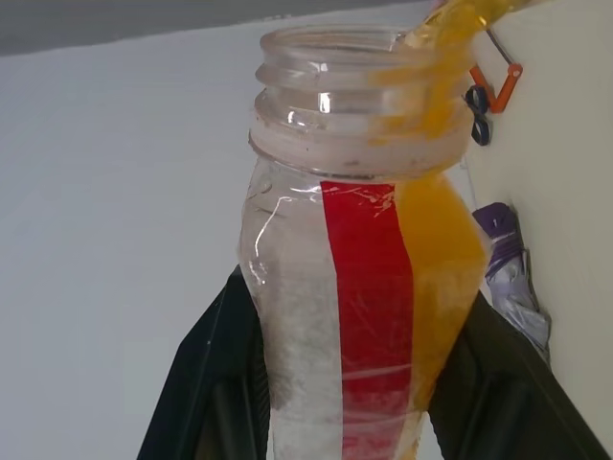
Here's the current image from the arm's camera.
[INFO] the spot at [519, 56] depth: 423 mm
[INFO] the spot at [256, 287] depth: 66 mm
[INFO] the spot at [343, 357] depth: 66 mm
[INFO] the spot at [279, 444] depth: 86 mm
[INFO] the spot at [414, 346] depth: 64 mm
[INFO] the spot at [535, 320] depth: 400 mm
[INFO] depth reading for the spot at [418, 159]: 62 mm
